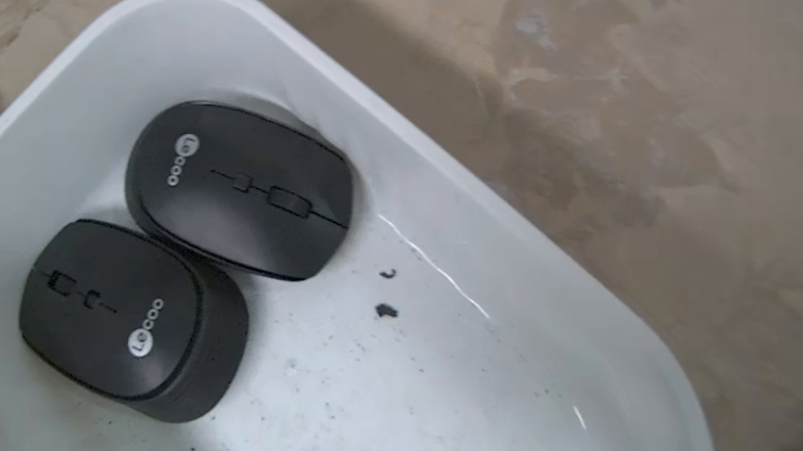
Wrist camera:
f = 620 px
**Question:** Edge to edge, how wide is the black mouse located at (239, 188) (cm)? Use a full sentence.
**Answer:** The black mouse located at (239, 188) measures 5.8 cm across.

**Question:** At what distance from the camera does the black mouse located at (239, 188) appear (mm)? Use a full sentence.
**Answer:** From the viewpoint of this photo, the black mouse located at (239, 188) is 244 mm away.

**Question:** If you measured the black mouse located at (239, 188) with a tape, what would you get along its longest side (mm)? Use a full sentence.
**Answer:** The longest side of the black mouse located at (239, 188) is approximately 92 mm.

